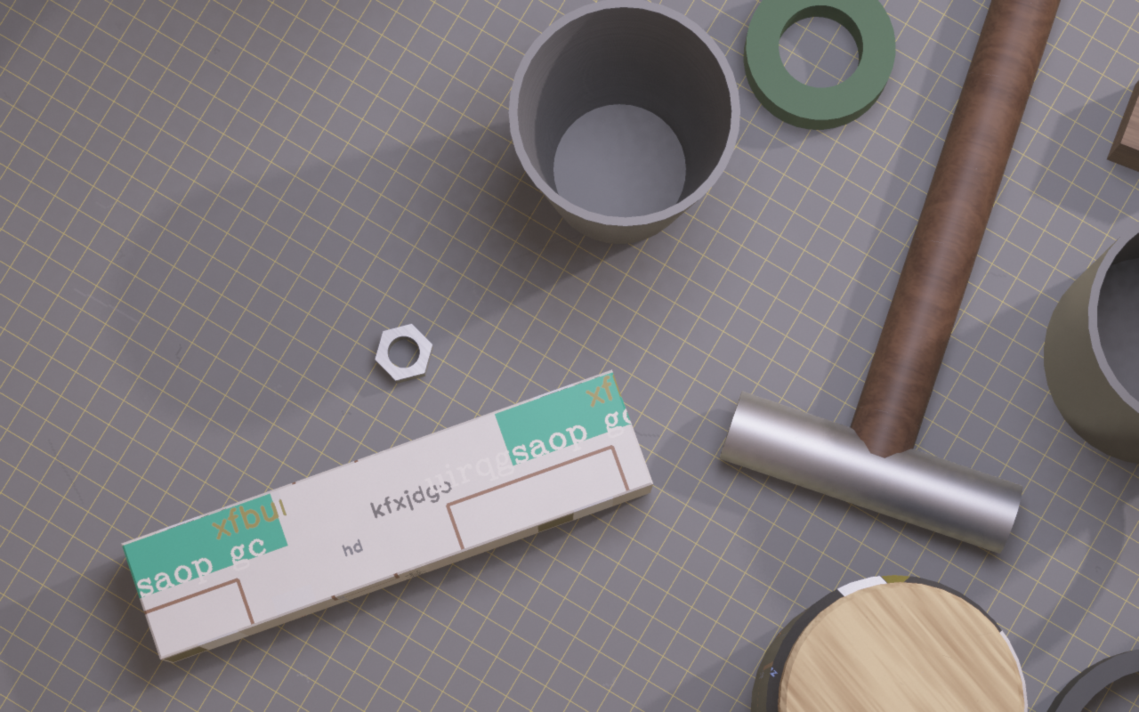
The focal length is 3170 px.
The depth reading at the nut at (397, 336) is 119.3 centimetres.
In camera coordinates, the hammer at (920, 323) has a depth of 117.9 centimetres.
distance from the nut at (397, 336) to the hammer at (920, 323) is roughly 19.6 centimetres
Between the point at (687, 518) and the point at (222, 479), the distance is 17.6 centimetres.
